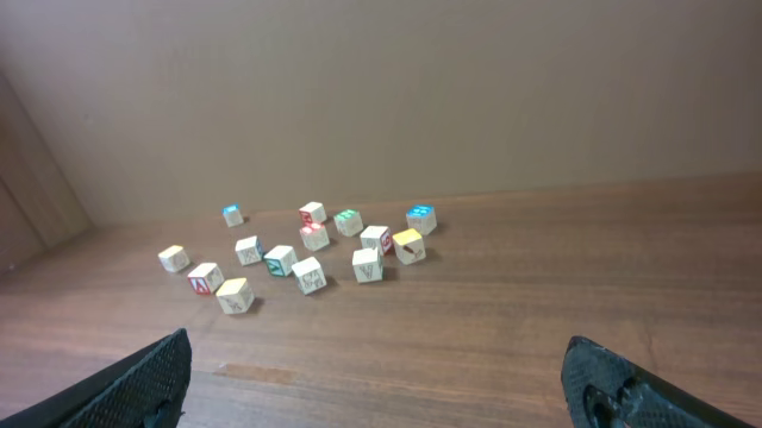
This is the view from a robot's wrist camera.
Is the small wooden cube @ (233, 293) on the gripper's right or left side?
Left
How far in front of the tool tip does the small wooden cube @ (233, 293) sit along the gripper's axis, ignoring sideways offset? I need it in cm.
~29.7 centimetres
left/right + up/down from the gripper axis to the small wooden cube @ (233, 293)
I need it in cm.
17.0 centimetres to the left, 20.1 centimetres down
